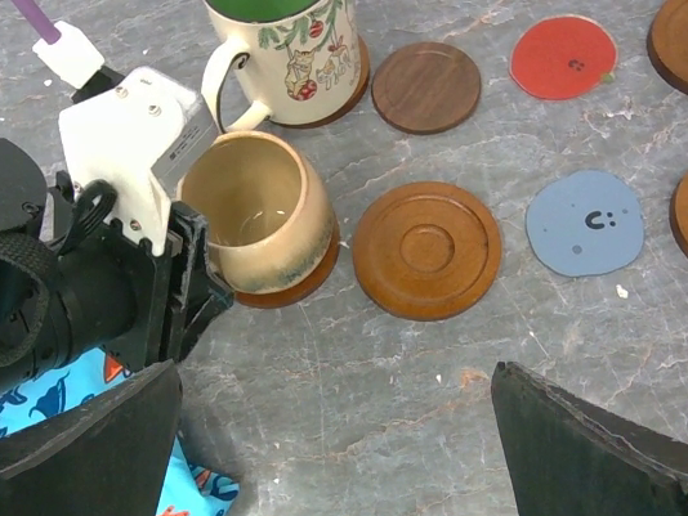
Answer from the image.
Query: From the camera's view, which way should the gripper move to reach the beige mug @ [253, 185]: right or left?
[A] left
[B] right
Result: [A] left
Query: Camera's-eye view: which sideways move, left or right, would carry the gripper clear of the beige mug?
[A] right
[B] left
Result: [A] right
